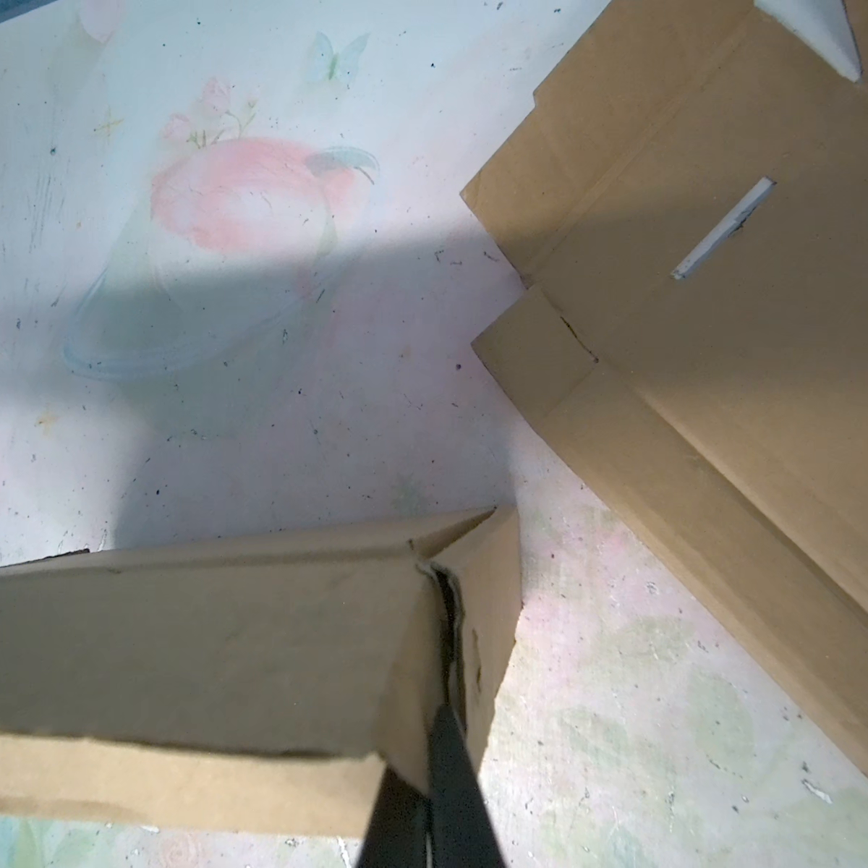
Prompt: How should the TCP move, along its own three axes, to reach the cardboard located at x=827, y=411 in millimetres?
Response: Right: 183 millimetres, up: 6 millimetres and forward: 139 millimetres

